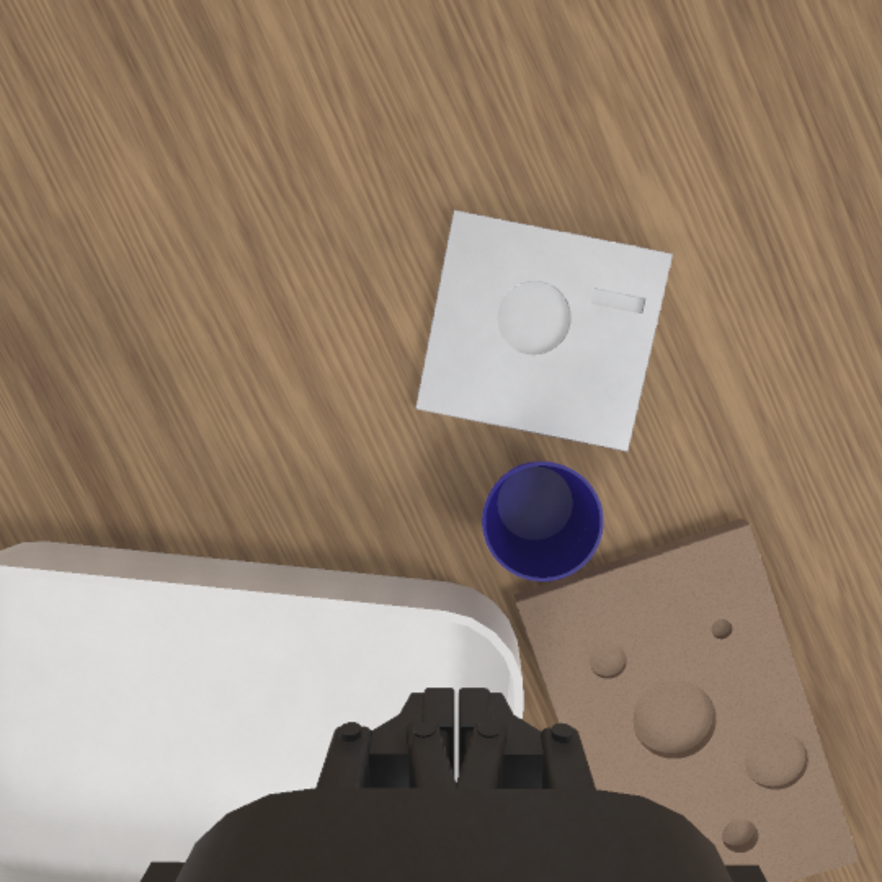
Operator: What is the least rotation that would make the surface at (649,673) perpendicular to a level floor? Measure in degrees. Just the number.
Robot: 90
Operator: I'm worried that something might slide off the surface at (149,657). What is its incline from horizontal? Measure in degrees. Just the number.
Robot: 0
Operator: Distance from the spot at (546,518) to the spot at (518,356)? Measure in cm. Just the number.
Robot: 8.5
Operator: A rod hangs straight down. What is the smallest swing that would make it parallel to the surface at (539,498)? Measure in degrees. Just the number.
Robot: 90
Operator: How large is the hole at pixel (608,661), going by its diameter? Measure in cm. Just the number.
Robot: 1.9
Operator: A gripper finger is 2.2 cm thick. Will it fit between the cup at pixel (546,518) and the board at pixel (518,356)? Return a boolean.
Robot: false
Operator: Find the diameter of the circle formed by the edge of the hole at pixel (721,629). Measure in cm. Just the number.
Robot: 1.1
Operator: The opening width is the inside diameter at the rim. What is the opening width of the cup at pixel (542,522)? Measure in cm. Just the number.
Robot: 5.2
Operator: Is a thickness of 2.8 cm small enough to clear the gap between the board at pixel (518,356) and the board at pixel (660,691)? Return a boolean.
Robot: true
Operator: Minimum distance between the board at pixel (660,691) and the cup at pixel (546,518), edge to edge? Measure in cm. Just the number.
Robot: 2.1
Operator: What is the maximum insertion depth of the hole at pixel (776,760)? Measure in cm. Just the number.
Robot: 0.3
